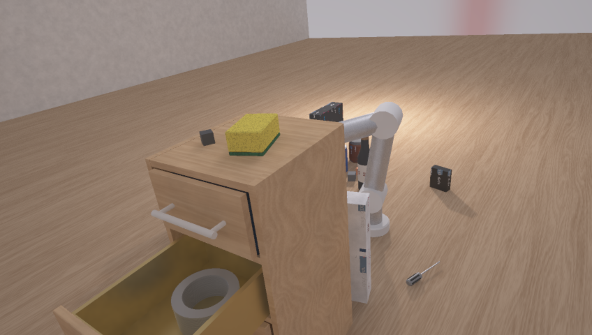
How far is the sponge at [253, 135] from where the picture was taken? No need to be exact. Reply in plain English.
Around 22 inches.
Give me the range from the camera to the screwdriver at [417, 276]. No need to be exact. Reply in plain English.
About 39 inches from the camera.
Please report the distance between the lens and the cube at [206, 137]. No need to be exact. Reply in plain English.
Close to 25 inches.
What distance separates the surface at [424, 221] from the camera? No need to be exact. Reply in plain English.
Roughly 49 inches.
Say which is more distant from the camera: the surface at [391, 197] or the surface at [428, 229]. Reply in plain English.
The surface at [391, 197] is the more distant one.
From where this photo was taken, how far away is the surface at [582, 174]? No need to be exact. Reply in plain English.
It's about 56 inches away.
